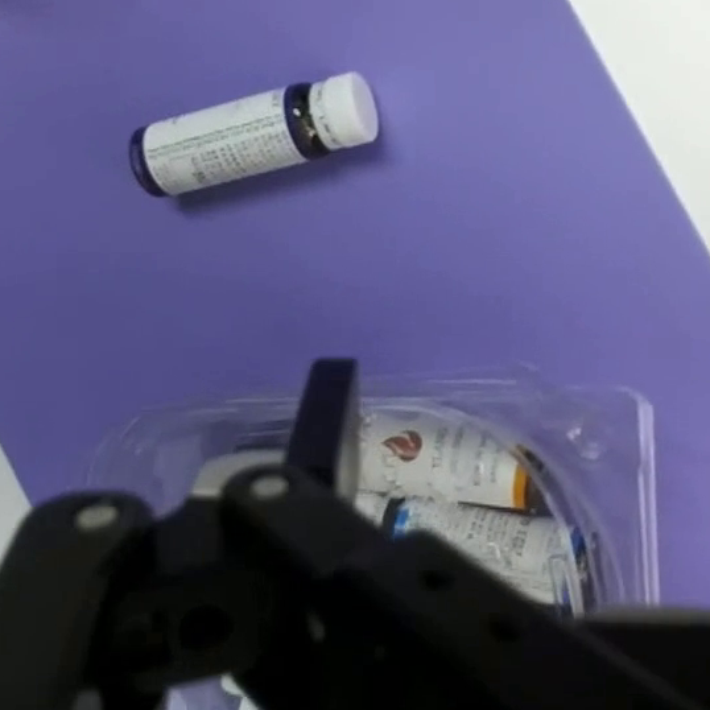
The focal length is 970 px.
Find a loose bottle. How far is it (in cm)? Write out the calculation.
Position in the image: (251, 133)
Edges: (132, 169), (375, 102)
Apparent span = √((375 − 132)² + (169 − 102)²) = 252 px
Physical span ≈ 8.1 cm
Depth = focal length × physical span ÷ apparent span = 970 × 8.1 ÷ 252 = 31.2 cm
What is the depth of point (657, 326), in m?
0.294
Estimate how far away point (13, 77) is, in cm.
34.6
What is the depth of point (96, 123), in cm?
33.8
